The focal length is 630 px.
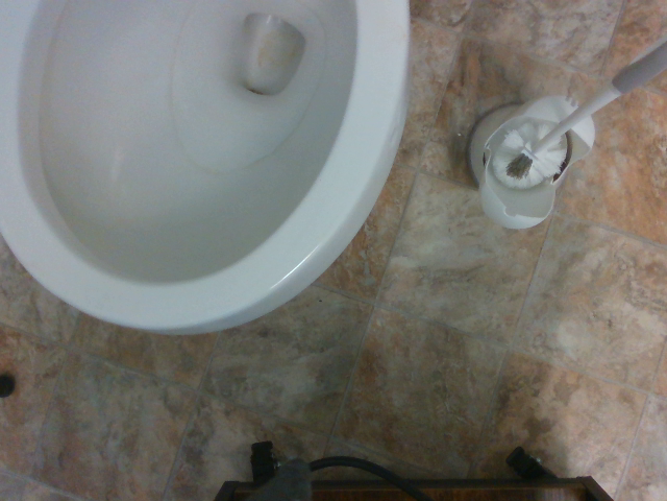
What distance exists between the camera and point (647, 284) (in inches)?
33.92

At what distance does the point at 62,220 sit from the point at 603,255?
678mm

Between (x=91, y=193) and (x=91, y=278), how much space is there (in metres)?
0.119

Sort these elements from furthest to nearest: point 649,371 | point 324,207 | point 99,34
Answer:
point 649,371 → point 99,34 → point 324,207

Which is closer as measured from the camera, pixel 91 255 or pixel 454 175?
pixel 91 255

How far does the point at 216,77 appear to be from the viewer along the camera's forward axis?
750mm

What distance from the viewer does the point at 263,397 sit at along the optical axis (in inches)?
34.81

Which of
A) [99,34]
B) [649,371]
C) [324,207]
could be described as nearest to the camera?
[324,207]

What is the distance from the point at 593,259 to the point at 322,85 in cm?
45.4

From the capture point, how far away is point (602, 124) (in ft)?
2.849

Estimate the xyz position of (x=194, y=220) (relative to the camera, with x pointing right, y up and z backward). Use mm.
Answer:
(-141, 25, -637)

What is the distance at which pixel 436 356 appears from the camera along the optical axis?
2.866 ft

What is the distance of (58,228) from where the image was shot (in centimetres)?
55.9

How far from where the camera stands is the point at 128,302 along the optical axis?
52.3 centimetres

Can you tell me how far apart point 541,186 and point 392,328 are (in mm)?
273

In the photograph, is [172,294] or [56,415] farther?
[56,415]

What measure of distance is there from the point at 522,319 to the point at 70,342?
2.065 ft

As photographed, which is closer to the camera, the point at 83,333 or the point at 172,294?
the point at 172,294

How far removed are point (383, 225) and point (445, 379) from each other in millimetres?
228

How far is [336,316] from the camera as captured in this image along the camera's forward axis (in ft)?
2.887

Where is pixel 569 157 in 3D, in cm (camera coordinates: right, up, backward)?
(28.2, 10.6, -76.4)

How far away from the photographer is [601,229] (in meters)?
0.866

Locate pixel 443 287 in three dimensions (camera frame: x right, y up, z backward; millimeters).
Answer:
(150, -58, -874)
